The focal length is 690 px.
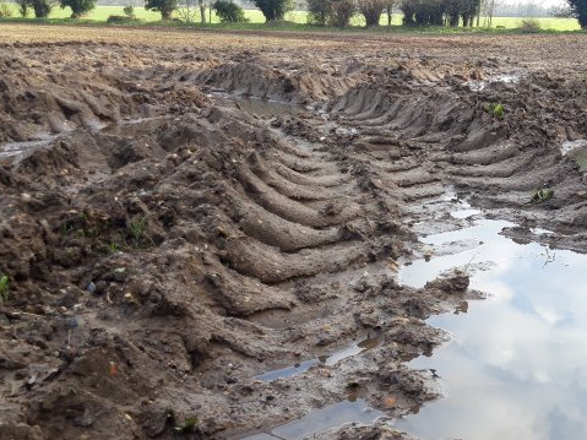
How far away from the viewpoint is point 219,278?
203 inches

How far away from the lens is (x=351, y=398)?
4.18m

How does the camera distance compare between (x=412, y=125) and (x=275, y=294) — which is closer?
(x=275, y=294)

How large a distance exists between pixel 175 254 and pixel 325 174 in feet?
12.7

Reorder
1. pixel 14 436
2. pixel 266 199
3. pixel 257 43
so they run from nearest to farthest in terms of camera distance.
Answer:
1. pixel 14 436
2. pixel 266 199
3. pixel 257 43

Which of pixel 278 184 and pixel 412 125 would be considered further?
pixel 412 125

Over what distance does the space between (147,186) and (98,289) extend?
6.92 ft

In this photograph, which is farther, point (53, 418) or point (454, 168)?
point (454, 168)

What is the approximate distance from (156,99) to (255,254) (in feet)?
27.0

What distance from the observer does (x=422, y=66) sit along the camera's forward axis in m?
16.5

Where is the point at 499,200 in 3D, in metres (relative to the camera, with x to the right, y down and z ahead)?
(2.39, -0.23, 7.90)

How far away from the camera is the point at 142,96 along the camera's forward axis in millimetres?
13317

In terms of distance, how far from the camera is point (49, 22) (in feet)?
127

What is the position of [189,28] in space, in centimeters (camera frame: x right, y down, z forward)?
(-524, -967, 3527)

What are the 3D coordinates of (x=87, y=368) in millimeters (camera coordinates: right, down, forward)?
(-1089, 786, 3810)

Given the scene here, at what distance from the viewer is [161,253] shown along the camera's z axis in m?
5.26

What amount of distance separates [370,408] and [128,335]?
1534 mm

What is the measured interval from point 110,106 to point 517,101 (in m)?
7.12

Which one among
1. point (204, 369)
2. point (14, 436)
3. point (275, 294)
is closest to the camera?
point (14, 436)

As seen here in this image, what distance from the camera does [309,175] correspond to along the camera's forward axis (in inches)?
339

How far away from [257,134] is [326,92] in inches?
247

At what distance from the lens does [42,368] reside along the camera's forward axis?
3.99 metres

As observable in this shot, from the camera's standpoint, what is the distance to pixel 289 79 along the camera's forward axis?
15.5m
